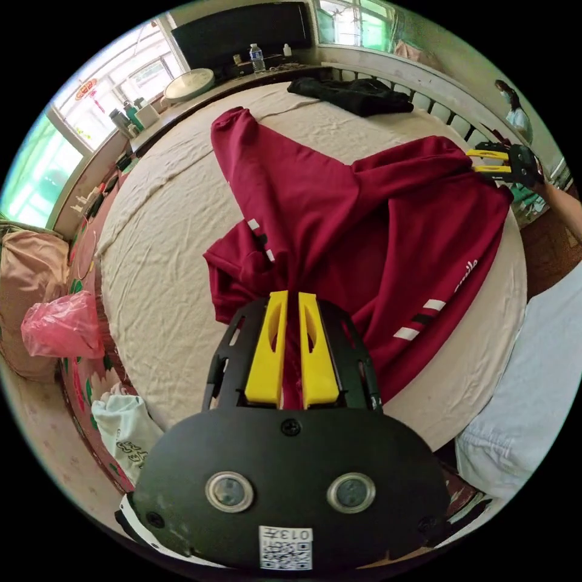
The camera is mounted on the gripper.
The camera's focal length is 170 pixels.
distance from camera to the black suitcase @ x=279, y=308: Not visible
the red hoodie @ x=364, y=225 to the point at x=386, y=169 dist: 106 millimetres
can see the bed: Yes
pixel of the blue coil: Not in view
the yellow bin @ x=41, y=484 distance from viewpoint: Not in the image
